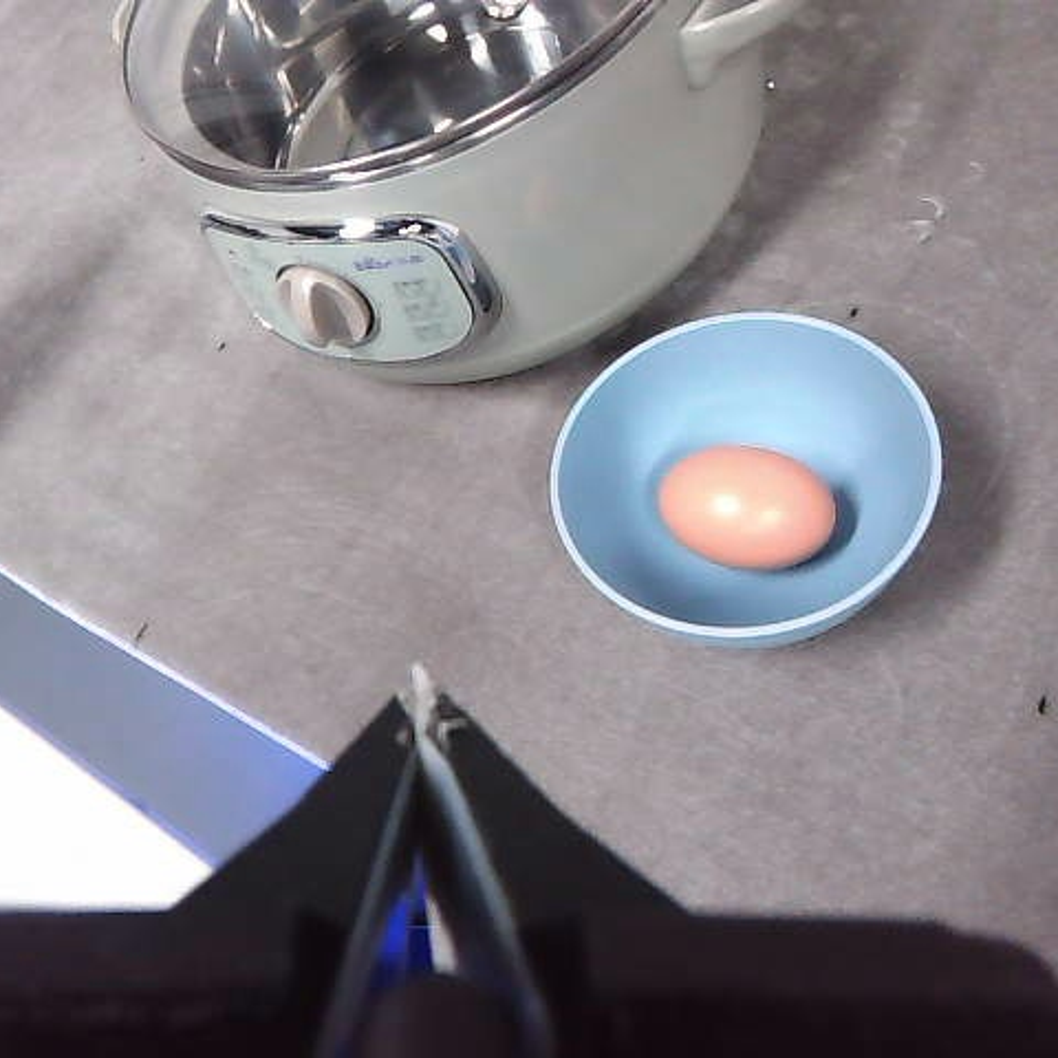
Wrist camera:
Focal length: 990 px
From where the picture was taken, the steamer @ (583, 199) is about 0.347 m away.
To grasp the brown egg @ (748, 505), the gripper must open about 0.058 m.
